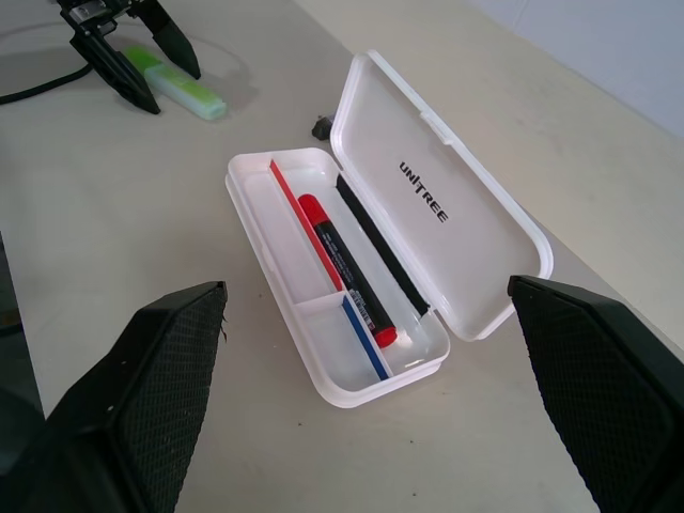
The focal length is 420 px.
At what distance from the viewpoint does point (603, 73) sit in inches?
23.13

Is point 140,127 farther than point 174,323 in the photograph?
Yes

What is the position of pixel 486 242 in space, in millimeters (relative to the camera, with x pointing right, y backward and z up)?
(83, -235, 7)

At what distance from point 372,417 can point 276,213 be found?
0.156m

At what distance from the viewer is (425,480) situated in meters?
0.220

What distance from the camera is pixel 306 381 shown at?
23.9 centimetres

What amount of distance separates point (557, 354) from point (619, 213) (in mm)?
415

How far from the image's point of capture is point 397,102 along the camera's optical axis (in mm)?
274

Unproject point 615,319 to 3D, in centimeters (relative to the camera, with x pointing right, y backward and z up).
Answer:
(4.7, -7.1, -1.1)

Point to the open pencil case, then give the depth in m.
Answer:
[426,192], 0.268 m

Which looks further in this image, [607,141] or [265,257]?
[607,141]

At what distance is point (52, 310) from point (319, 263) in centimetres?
15.8

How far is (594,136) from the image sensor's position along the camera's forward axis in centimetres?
51.0

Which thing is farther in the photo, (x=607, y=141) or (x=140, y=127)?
(x=607, y=141)

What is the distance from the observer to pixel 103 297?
24.3 cm

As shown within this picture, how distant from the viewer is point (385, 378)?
0.245 meters

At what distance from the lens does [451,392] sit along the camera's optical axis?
25.5 centimetres

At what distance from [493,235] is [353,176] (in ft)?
0.439

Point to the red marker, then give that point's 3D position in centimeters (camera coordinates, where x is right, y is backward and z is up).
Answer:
(348, 271), at (0.8, -27.9, -1.1)
